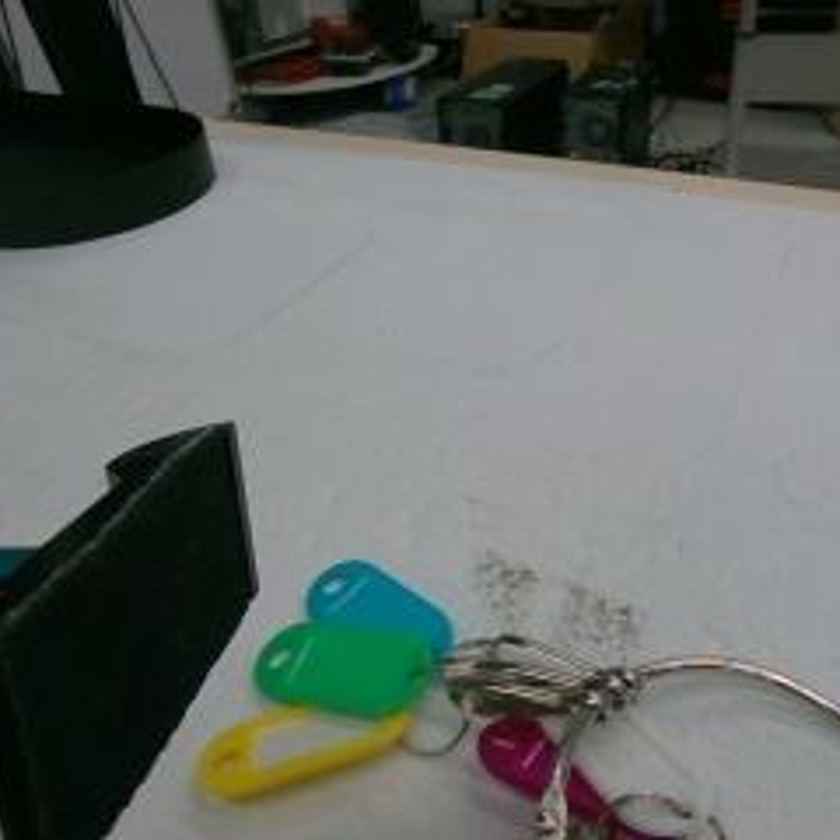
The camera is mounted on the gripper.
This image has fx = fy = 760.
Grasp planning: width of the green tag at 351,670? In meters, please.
about 0.020 meters
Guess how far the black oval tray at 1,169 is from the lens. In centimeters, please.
about 50.7 centimeters
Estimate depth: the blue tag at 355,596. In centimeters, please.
about 20.5 centimeters
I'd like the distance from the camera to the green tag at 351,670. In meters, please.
about 0.184 meters
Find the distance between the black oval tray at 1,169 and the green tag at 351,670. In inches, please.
about 19.8 inches
